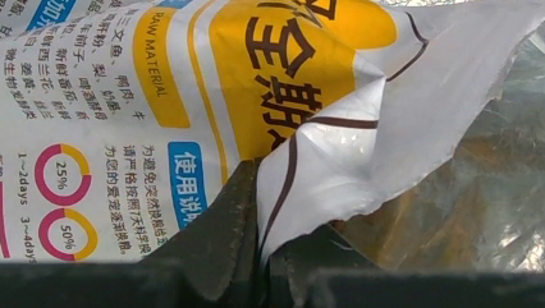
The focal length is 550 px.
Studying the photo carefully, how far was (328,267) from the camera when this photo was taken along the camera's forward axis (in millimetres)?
80

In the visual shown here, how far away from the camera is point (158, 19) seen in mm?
141

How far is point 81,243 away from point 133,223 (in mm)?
21

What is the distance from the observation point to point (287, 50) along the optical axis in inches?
5.13

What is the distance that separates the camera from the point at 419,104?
4.88 inches

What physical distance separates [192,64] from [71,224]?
68mm

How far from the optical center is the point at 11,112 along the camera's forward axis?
0.16 meters

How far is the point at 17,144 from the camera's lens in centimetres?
16.5

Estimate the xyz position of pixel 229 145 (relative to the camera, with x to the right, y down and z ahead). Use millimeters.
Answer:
(-12, -3, 149)

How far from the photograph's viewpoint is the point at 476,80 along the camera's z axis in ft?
0.41

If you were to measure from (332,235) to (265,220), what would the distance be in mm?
14

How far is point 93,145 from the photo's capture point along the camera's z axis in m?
0.16

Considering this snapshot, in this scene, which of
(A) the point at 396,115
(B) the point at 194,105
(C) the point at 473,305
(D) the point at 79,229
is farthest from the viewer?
(D) the point at 79,229

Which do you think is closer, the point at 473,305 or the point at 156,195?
the point at 473,305

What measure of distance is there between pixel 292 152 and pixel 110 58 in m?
0.06

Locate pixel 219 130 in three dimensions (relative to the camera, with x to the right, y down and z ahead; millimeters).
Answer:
(-14, -6, 148)
